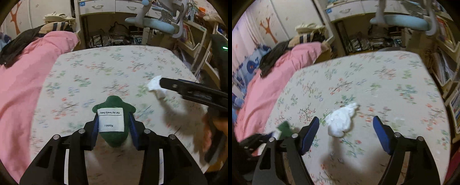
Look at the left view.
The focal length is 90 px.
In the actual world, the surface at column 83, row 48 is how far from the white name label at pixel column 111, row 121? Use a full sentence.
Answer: As the crow flies, the surface at column 83, row 48 to the white name label at pixel column 111, row 121 is 116.5 cm.
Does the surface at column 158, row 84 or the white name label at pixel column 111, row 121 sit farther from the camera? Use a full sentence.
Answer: Comparing the surface at column 158, row 84 with the white name label at pixel column 111, row 121, the object at greater depth is the surface at column 158, row 84.
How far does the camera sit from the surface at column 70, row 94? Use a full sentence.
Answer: The camera is separated from the surface at column 70, row 94 by 17.1 cm.
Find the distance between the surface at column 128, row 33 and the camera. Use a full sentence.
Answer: In this image, the depth of the surface at column 128, row 33 is roughly 123.6 cm.
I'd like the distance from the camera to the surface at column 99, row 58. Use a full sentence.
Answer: The surface at column 99, row 58 lies at roughly 25.4 cm from the camera.
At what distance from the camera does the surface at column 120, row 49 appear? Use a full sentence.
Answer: Along the camera's viewing axis, the surface at column 120, row 49 is 29.6 cm out.
